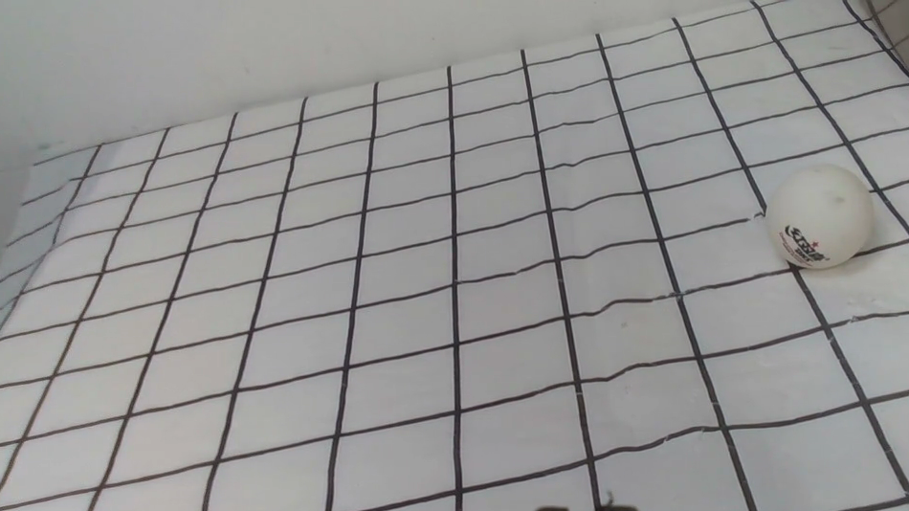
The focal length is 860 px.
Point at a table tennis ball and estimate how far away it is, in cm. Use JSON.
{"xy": [819, 211], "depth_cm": 31.9}
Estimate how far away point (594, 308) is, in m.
0.350
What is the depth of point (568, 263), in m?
0.375
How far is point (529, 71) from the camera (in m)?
0.519
